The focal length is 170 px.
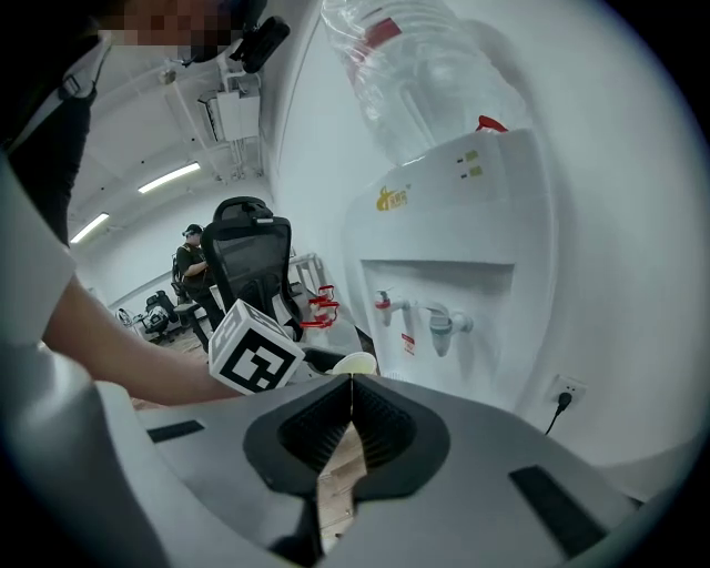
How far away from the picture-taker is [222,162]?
214.0 cm

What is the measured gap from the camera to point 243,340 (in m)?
0.123

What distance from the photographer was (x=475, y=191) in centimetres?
9.8

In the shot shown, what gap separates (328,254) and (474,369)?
1.240m

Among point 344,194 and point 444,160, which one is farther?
point 344,194

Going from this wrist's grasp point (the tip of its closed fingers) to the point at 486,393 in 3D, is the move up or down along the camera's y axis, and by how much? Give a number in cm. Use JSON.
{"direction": "down", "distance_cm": 7.9}

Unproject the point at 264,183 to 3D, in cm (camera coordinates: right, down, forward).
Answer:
(-196.8, -224.6, 303.7)

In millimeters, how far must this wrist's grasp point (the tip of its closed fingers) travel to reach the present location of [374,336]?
259

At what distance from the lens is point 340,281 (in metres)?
1.286

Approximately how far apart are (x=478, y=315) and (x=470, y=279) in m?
0.039

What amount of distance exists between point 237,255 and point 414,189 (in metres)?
0.678

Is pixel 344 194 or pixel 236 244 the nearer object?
pixel 236 244

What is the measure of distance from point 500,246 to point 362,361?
0.232 metres

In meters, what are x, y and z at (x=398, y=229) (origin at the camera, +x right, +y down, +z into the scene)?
(0.050, -0.067, 0.184)

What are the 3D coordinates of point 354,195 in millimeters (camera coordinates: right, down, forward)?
(-5, -435, 739)

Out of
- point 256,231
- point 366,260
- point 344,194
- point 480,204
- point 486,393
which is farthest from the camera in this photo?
point 344,194

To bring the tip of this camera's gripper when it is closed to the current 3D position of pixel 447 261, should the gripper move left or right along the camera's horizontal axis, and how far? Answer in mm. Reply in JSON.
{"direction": "right", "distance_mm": 94}

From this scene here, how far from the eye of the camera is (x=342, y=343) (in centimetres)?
64.5

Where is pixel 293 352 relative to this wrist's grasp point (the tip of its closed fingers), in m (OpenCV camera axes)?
(-0.049, 0.006, 0.035)

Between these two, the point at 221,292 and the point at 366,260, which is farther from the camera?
the point at 221,292

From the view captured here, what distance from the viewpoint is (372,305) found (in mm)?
330

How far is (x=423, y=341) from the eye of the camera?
25.5 cm

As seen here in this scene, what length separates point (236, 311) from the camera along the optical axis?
0.149 metres

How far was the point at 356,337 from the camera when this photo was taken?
696 millimetres

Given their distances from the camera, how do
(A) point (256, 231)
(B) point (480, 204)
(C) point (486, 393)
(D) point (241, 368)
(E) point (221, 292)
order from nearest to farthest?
1. (B) point (480, 204)
2. (D) point (241, 368)
3. (C) point (486, 393)
4. (E) point (221, 292)
5. (A) point (256, 231)

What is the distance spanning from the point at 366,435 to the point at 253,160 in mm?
4063
